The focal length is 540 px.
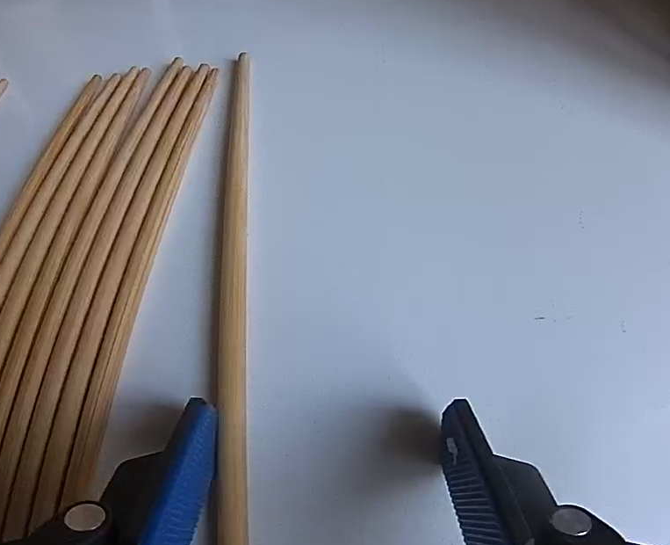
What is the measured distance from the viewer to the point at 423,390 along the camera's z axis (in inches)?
5.18

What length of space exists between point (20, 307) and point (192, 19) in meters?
0.153

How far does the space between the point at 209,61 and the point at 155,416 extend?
0.470 feet

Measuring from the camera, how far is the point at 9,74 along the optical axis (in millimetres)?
209

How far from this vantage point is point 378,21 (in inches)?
8.64

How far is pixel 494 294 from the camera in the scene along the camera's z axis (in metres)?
0.147

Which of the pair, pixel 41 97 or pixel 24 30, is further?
pixel 24 30

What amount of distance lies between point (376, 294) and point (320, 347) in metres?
0.022

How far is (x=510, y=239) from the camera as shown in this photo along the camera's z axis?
0.514 ft

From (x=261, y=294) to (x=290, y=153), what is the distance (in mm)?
54

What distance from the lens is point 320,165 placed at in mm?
172

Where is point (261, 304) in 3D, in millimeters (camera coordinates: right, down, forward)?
(-20, 9, 144)

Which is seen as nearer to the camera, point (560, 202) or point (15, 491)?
point (15, 491)

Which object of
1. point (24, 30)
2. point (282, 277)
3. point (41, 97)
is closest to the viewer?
point (282, 277)

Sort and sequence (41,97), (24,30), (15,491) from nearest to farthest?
1. (15,491)
2. (41,97)
3. (24,30)

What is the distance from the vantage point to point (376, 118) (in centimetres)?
18.4

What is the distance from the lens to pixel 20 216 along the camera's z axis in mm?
158

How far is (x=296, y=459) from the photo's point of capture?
122mm

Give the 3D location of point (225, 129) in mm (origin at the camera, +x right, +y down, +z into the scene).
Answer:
(-38, -50, 181)

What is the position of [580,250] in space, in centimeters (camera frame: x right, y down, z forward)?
(7.6, -0.7, 15.5)

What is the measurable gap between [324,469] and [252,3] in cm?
20.7

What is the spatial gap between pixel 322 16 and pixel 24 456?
0.206 m

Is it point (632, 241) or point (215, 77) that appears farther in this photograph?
point (215, 77)
